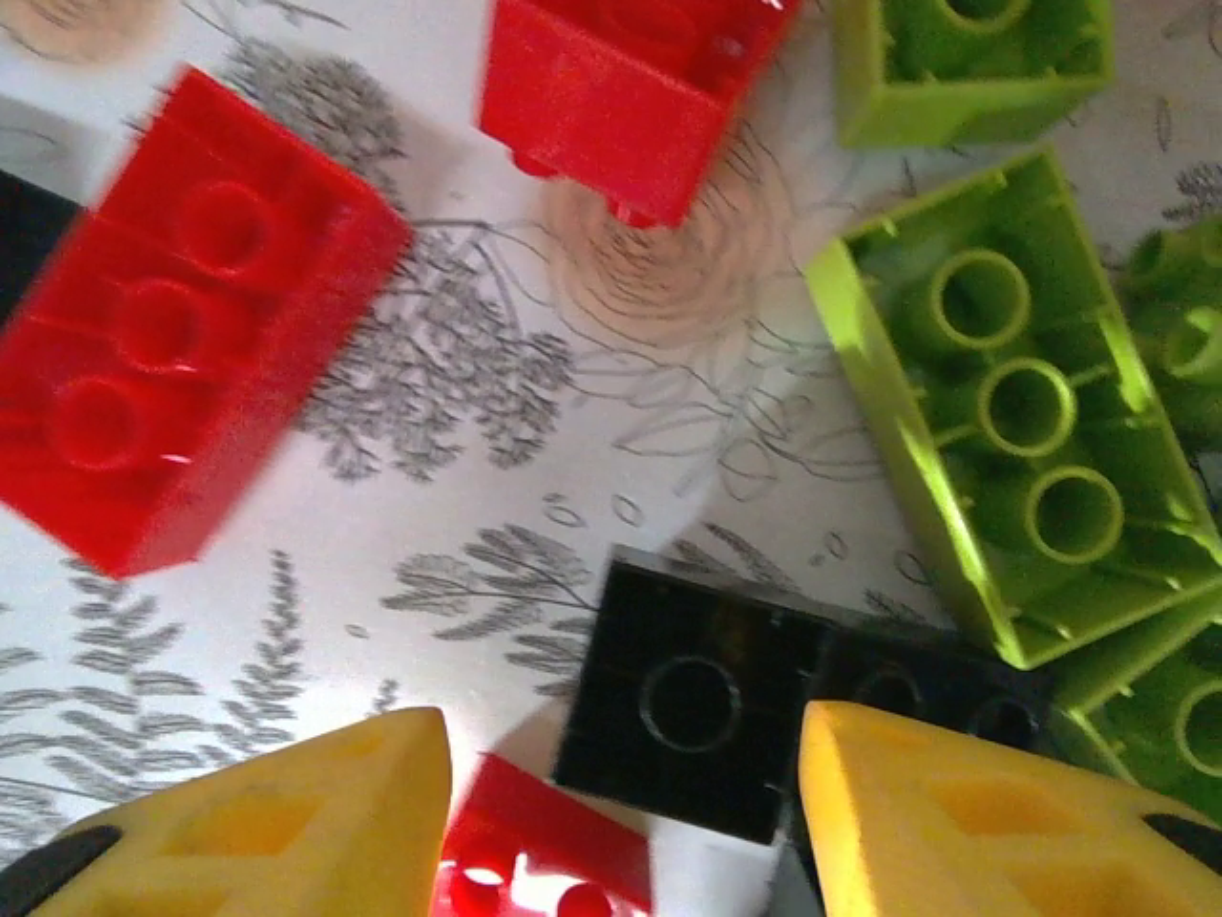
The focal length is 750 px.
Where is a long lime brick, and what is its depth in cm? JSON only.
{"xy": [1012, 411], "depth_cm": 10.6}
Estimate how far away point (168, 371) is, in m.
0.10
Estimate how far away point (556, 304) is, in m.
0.12
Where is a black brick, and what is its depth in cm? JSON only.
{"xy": [697, 717], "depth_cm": 10.1}
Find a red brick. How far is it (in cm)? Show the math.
Location: (182, 421)
Edge pixels: (43, 528), (305, 143)
Apparent size = √((305 − 43)² + (528 − 143)²) = 466 px
Physical size ≈ 6.3 cm
Distance from the camera = focal length × physical size ÷ apparent size = 750 × 6.3 ÷ 466 = 10.1 cm
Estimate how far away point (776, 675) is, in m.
0.10
